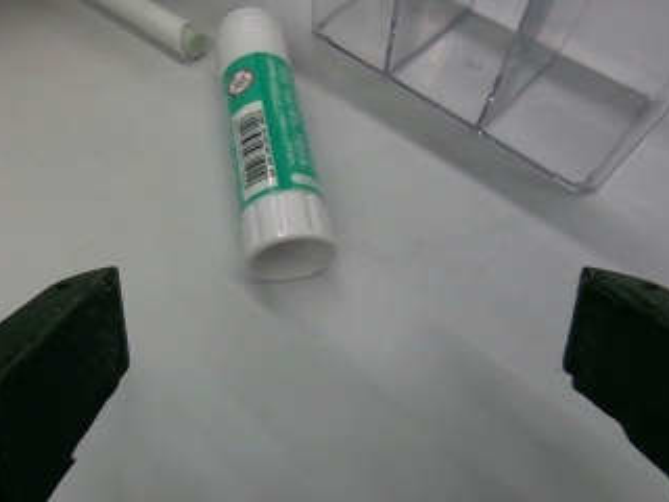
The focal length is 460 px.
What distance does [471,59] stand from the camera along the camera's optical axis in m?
0.18

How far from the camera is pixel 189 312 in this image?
0.13 metres

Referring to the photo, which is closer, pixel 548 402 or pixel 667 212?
pixel 548 402

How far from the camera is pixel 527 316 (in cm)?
13.3

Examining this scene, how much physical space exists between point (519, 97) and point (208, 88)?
0.12m

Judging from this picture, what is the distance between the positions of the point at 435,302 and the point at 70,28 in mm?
193

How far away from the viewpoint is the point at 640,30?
174 millimetres

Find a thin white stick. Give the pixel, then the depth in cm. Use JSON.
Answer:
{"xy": [149, 24], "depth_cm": 18.3}

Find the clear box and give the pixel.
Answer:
(529, 72)

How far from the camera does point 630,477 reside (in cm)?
11.4

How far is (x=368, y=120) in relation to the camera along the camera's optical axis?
168 mm

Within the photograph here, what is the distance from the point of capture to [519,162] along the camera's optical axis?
16.0 cm

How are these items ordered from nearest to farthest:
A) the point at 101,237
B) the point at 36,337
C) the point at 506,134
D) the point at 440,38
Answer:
the point at 36,337
the point at 101,237
the point at 506,134
the point at 440,38

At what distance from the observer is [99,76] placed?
177mm

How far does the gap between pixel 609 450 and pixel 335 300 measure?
0.08 meters

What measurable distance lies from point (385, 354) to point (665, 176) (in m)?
0.12

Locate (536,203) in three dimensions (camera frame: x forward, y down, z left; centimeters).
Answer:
(15.2, -1.5, -6.5)

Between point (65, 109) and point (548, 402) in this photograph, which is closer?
point (548, 402)

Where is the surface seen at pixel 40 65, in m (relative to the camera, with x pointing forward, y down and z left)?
(0.179, -0.077, 0.122)
